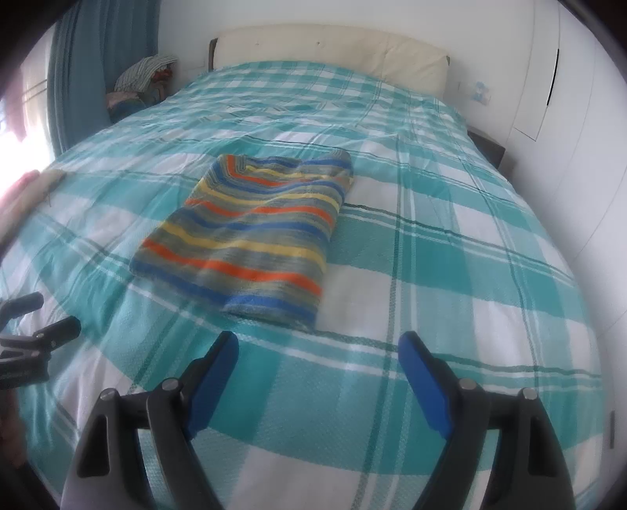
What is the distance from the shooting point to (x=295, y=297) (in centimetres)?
18.5

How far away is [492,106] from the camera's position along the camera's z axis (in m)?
1.08

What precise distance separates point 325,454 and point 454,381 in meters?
0.10

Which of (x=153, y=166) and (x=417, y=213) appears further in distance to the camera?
(x=153, y=166)

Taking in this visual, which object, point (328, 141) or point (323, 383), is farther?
point (328, 141)

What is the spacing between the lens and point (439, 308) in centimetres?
19.6

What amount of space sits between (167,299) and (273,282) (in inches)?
3.86

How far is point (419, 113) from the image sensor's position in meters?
0.89

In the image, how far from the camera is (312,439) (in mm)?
123

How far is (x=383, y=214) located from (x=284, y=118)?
0.51m

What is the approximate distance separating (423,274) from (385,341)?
8.6 centimetres

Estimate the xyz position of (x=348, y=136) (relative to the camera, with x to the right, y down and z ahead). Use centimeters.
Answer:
(7.0, -29.0, 46.8)

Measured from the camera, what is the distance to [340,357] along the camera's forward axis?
16.4 cm

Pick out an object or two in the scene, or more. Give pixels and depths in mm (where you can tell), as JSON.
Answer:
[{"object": "checked bedspread", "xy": [451, 275], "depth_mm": 223}, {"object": "teal curtain", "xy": [90, 59]}, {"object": "folded garment", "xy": [251, 235], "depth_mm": 216}, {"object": "cream headboard", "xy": [333, 51]}]

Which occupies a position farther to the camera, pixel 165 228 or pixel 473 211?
pixel 473 211

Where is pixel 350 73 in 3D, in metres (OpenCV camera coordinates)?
(0.190, -1.118, 1.042)

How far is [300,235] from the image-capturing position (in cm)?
21.0

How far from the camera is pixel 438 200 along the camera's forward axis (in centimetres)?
31.4
